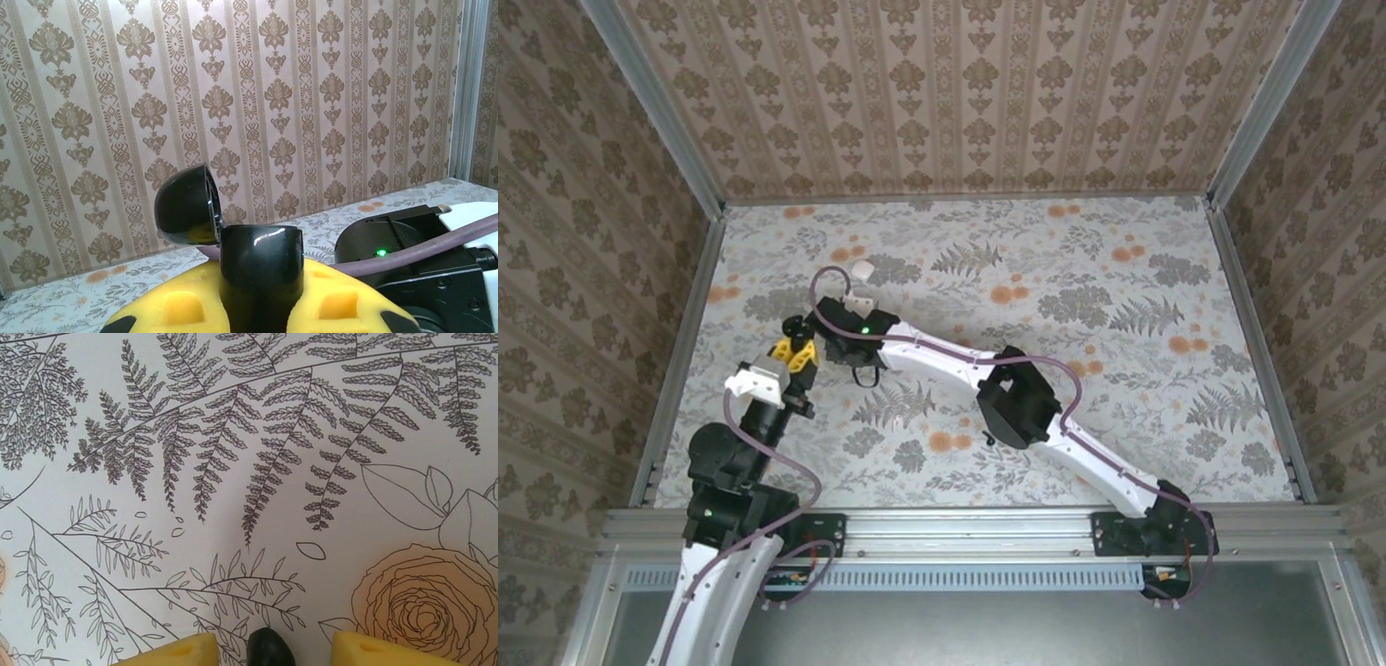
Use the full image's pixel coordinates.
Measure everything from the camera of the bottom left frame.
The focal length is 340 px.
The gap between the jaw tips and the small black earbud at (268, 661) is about 0.4 centimeters.
